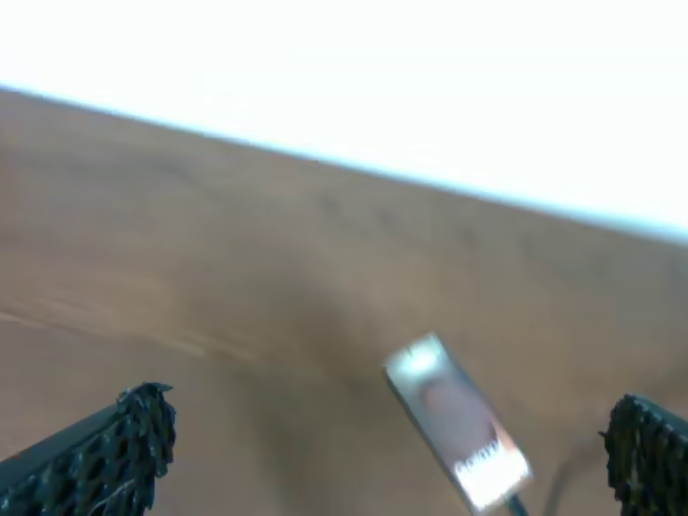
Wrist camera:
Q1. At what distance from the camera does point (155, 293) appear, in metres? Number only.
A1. 0.507

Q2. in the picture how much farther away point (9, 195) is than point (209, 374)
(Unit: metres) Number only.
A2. 0.108

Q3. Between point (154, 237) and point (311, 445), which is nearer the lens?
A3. point (311, 445)

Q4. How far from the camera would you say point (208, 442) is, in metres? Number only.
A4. 0.416

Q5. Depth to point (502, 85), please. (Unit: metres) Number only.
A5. 0.576

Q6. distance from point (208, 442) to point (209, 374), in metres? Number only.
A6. 0.064

